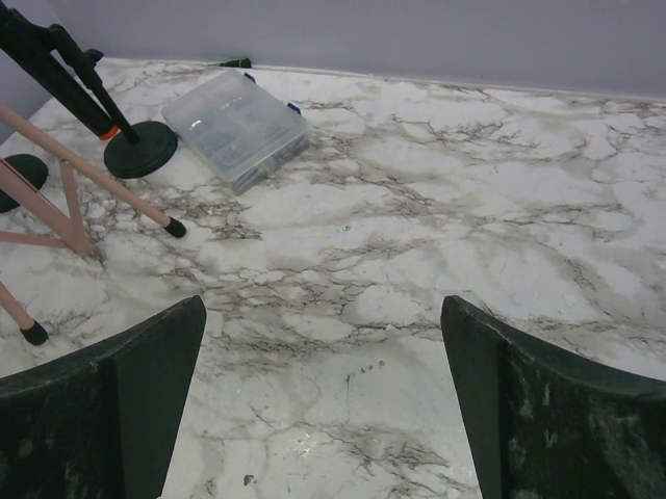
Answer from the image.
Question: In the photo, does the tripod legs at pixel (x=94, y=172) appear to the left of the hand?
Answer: yes

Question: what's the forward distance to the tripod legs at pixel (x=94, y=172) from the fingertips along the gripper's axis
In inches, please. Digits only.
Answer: 9.9

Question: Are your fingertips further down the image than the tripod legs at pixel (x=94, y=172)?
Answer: yes

